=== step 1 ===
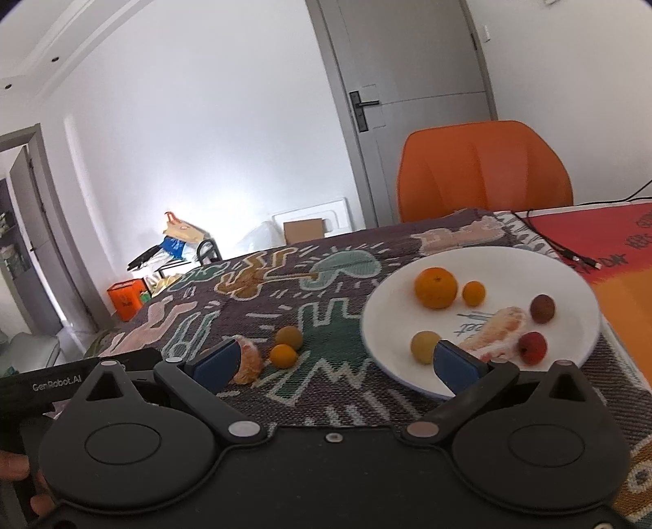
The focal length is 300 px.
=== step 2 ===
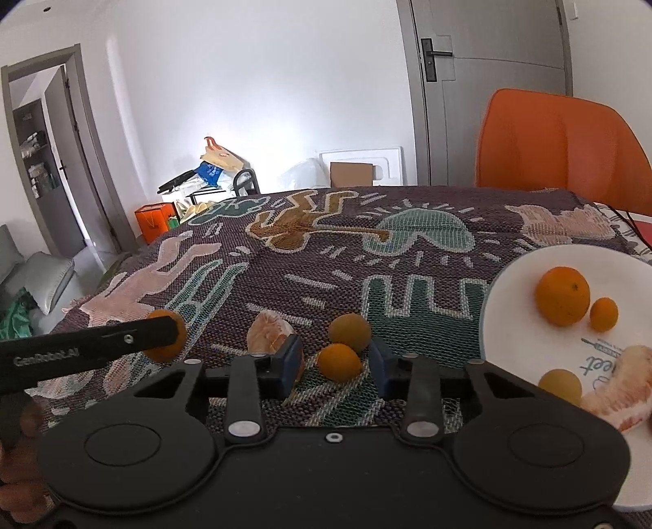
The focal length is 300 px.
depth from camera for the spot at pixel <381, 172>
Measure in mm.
1605
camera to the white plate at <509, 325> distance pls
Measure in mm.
160
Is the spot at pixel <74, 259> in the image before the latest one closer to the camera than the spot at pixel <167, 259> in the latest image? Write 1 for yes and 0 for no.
0
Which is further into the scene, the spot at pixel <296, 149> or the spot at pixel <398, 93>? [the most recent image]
spot at pixel <296, 149>
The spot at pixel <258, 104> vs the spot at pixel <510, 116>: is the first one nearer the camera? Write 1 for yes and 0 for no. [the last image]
0
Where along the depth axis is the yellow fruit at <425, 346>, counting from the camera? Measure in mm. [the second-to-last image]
228
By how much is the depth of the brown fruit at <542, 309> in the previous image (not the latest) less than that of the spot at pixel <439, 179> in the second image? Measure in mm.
1323
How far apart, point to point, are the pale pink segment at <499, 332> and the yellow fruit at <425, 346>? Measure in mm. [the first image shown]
62
